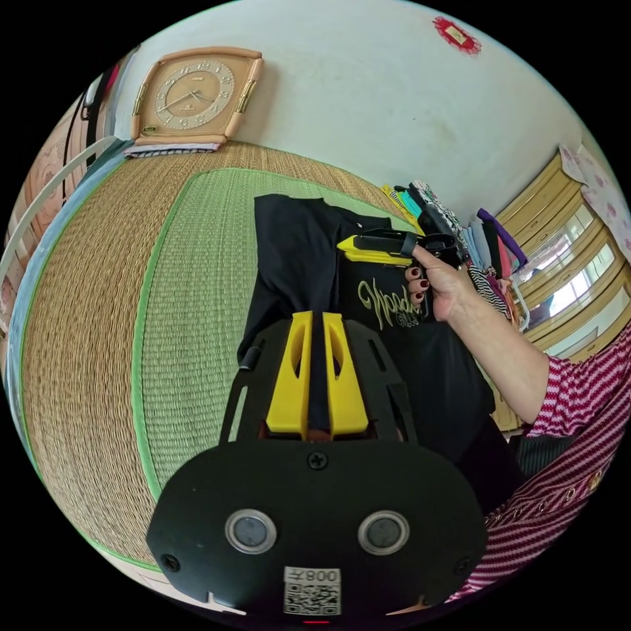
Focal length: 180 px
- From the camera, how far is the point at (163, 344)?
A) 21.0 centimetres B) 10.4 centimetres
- A
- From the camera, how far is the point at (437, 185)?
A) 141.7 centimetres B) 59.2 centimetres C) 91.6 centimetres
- C
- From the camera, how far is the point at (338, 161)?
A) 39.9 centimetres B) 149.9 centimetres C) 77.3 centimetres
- C
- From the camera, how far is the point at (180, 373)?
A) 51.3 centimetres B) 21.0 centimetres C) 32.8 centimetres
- B
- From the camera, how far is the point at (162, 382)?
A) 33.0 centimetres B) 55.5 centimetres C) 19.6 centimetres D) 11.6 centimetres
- C
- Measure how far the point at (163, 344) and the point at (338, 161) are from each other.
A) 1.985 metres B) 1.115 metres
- B
